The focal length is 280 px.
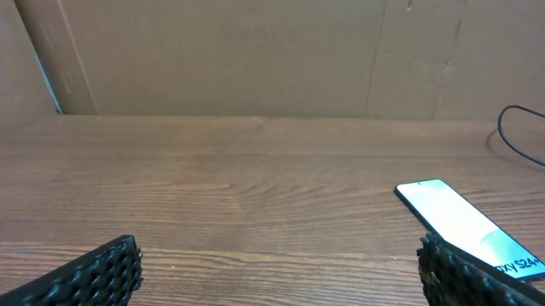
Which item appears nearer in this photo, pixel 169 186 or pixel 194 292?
pixel 194 292

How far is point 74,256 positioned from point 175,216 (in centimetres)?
11.1

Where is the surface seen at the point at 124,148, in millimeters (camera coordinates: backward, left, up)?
(-504, 271, 10)

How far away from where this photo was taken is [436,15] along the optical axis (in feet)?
1.659

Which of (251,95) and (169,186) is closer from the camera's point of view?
(169,186)

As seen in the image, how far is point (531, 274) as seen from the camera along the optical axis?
262mm

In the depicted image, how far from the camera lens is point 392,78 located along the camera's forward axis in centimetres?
57.0

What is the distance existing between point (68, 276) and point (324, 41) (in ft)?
1.850

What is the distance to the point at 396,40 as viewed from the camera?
533 millimetres

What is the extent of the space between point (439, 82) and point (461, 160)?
0.195 meters

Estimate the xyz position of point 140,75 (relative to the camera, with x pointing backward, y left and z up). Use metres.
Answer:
(-0.626, 0.300, 0.179)

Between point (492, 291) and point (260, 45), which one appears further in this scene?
point (260, 45)

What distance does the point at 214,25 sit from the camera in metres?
0.552

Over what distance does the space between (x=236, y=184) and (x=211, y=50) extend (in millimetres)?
323

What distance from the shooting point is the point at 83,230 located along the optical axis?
331 mm

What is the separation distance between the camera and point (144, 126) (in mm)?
583

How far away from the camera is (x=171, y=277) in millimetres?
275
